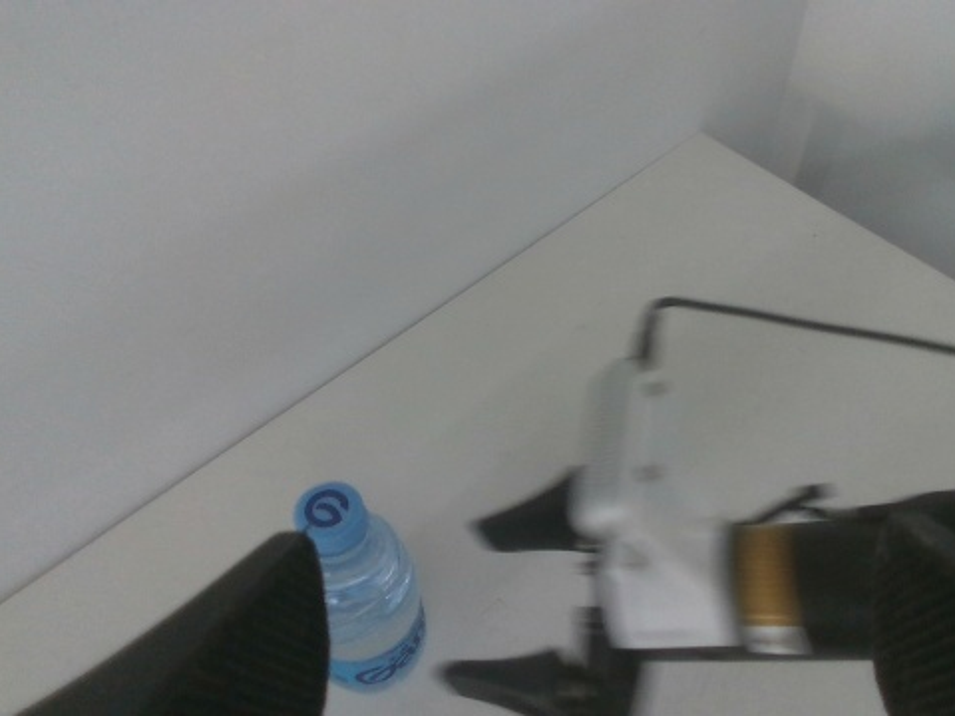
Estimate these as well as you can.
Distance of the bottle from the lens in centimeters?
43.0
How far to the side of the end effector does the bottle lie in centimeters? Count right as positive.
-9.9
